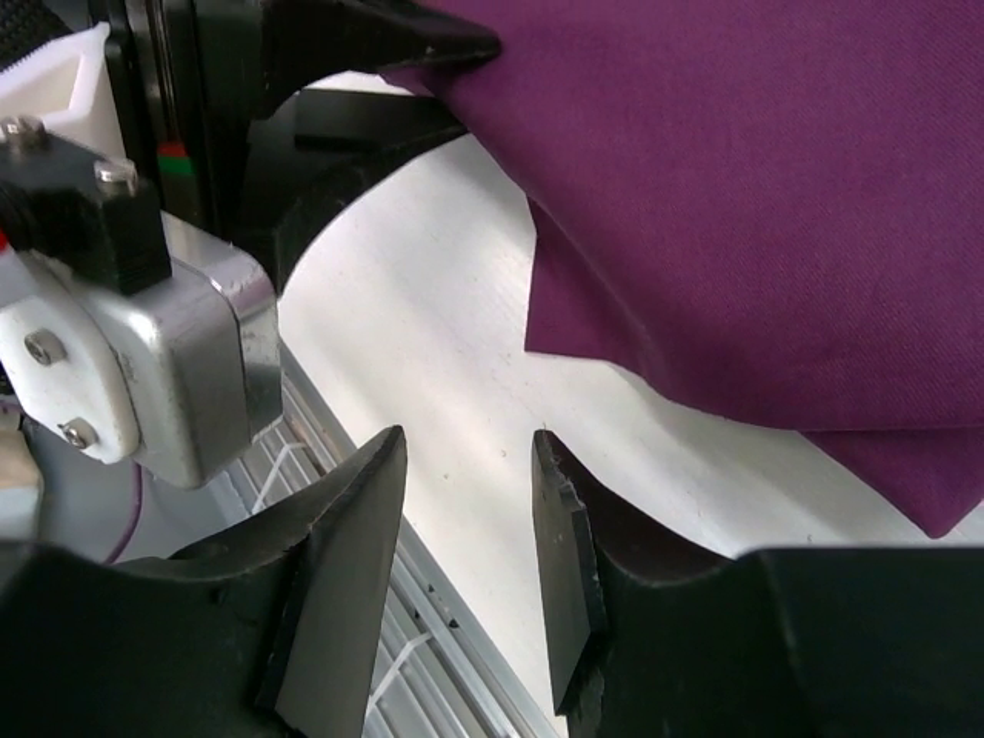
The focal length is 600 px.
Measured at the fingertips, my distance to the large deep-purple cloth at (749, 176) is ten centimetres.
